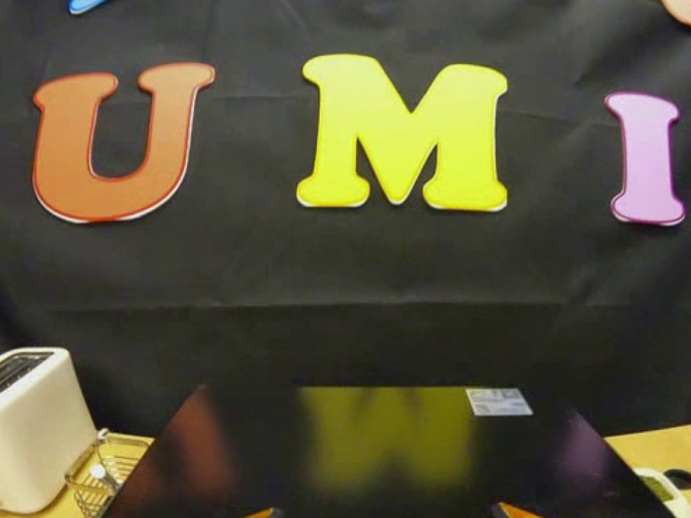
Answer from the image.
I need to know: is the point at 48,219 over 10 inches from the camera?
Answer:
yes
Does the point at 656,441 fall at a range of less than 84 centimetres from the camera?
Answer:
yes
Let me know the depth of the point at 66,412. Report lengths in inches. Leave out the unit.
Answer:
17.7
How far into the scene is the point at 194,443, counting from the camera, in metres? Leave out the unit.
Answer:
0.254
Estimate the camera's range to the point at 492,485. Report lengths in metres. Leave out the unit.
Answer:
0.204
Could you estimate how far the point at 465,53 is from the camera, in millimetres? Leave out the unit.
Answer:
665
